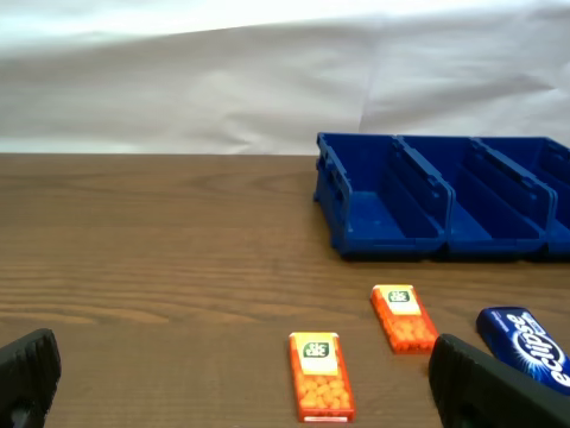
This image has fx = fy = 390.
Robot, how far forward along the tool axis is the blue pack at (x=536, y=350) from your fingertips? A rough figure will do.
About 15 centimetres.
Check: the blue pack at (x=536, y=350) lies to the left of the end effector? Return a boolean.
false
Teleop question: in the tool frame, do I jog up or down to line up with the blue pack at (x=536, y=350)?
Down.
